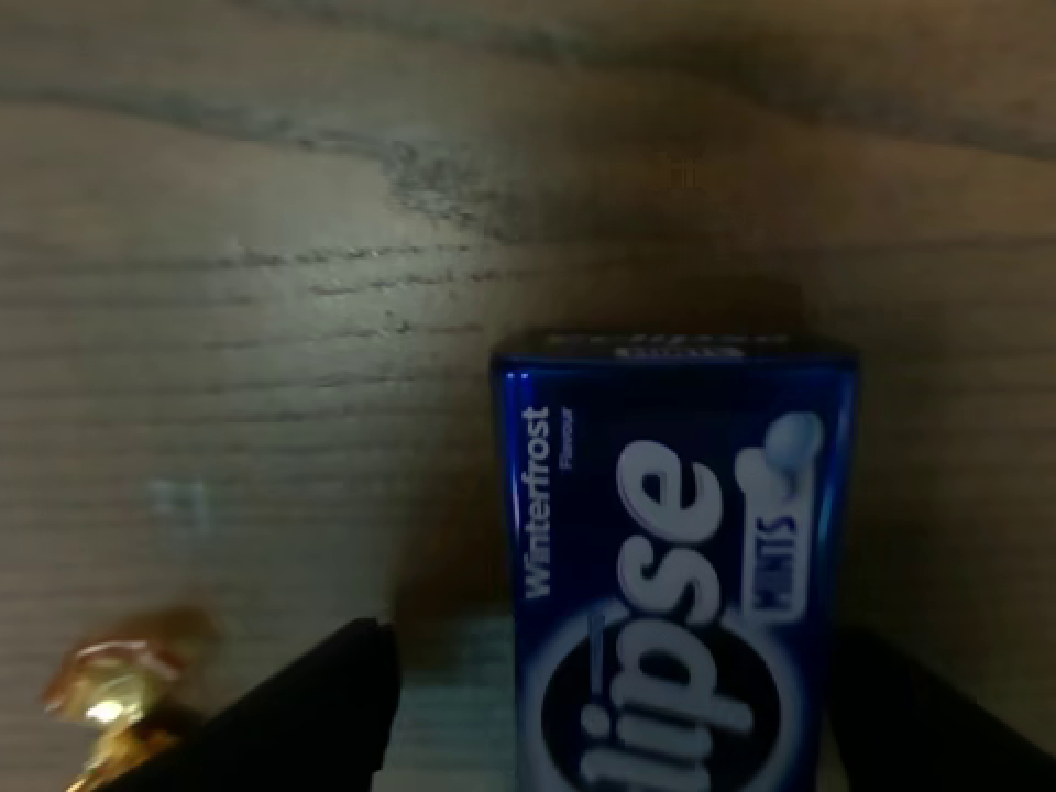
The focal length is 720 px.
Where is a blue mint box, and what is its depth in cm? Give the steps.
Pixel: (676, 551)
Opposite edges: (513, 563), (834, 563)
Size in the image = 834 - 513 = 321 px
Physical size ≈ 3.4 cm
Depth = focal length * physical size / size in the image = 720 * 3.4 / 321 = 7.6 cm
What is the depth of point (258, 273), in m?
0.094
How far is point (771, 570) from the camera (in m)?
0.077
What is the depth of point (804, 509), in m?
0.075
